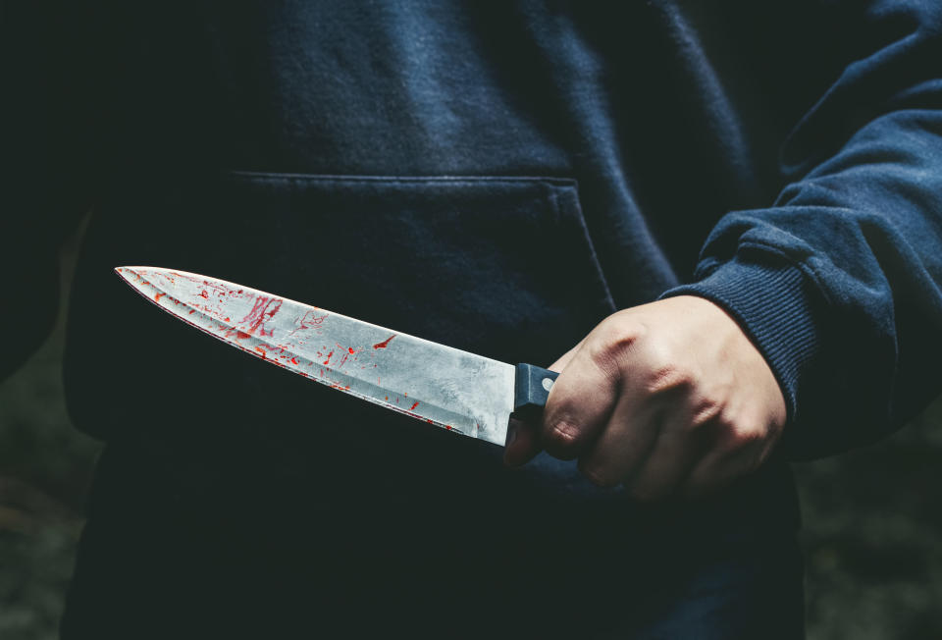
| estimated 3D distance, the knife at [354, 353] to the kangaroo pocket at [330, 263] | 77 mm |
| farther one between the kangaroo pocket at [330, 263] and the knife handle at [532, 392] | the kangaroo pocket |
